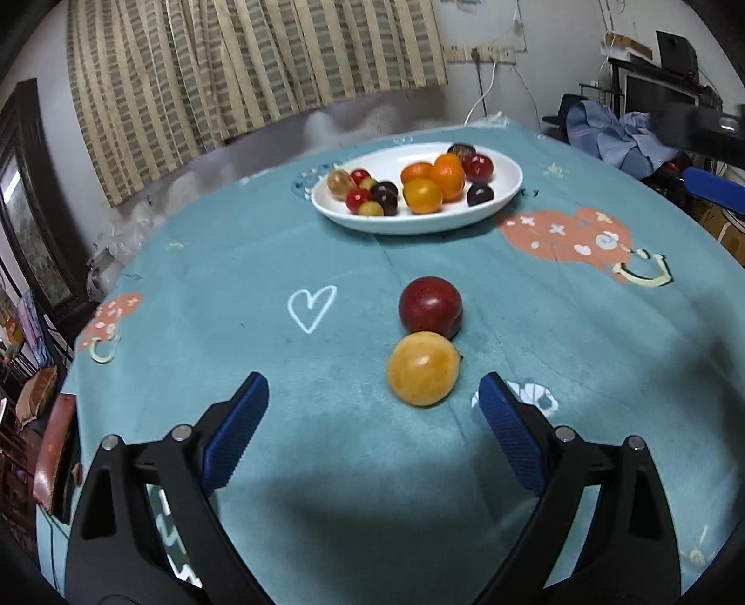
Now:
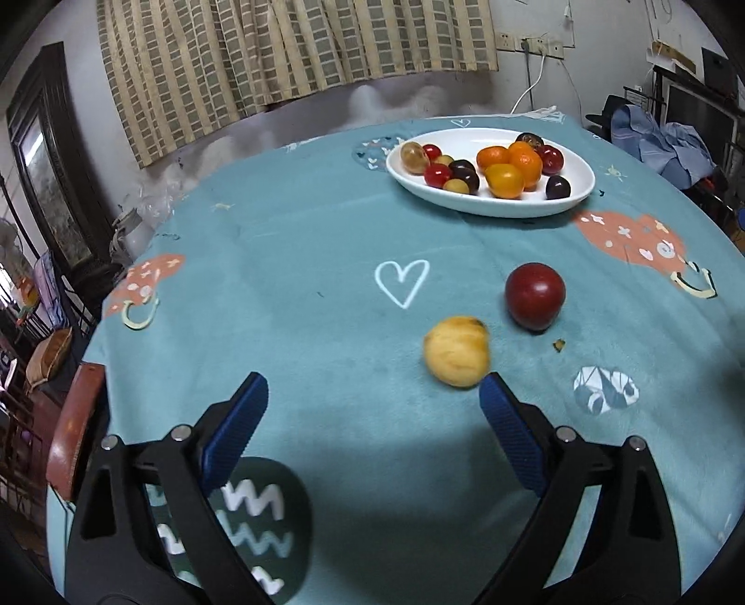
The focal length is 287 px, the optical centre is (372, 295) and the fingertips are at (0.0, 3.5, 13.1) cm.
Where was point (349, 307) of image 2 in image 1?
[263, 335]
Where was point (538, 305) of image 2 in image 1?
[428, 320]
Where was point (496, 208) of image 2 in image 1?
[410, 225]
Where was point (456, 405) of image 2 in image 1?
[347, 421]
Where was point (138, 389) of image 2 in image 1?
[101, 414]
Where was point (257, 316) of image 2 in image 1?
[193, 347]
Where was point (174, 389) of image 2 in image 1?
[129, 413]
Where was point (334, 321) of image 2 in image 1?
[250, 348]
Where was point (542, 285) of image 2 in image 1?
[432, 299]
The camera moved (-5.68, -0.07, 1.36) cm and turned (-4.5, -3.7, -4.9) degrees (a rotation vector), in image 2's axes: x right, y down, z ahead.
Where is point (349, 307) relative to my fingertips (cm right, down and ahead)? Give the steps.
Match in image 1: (263, 335)
Lens distortion: too large to triangulate
Depth ≈ 20.6 cm
Right of the camera = (x - centre x) · depth / focal length = (349 - 372) · 20.6 / 287 = -1.7 cm
Down from the camera = (y - centre y) · depth / focal length = (307 - 295) · 20.6 / 287 = 0.9 cm
From the fingertips = (right, down, depth) - fingertips = (-1.7, 0.9, 20.6) - (0.0, 3.5, 13.1) = (-1.7, -2.6, 7.5) cm
Is that point where the fingertips would close? no
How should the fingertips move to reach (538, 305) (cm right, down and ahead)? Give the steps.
Match in image 1: (428, 320)
Lens distortion: too large to triangulate
Depth ≈ 14.5 cm
Right of the camera ≈ 9.5 cm
Down from the camera ≈ 0.5 cm
From the fingertips = (right, down, depth) - fingertips = (9.5, 0.5, 14.5) - (0.0, 3.5, 13.1) = (9.5, -3.0, 1.4) cm
Is that point where the fingertips would close? no
